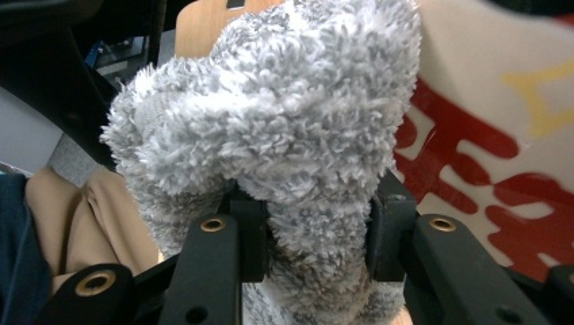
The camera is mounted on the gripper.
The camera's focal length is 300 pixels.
1. Along the viewing direction, how far away is the cloth at (x=271, y=136)?
[A] 6.5 centimeters
[B] 10.8 centimeters
A
2. Looking at this photo, what's the depth of the point at (x=302, y=98)?
[A] 10.3 centimeters
[B] 17.2 centimeters
[C] 6.2 centimeters
[D] 3.7 centimeters
C
3. Say the depth of the point at (x=62, y=30).
[A] 12.9 centimeters
[B] 24.7 centimeters
[C] 47.2 centimeters
B
4. Along the viewing direction, how far away is the point at (x=60, y=117)?
[A] 54.3 centimeters
[B] 33.4 centimeters
[C] 143.7 centimeters
[D] 88.4 centimeters
B
5. Compared with the point at (x=41, y=129), is the point at (x=176, y=275) farther from the camera?
[A] Yes
[B] No
B
6. Looking at this photo, would you say the point at (x=37, y=92) is nearer to the camera than the point at (x=467, y=291)?
[A] No
[B] Yes
A
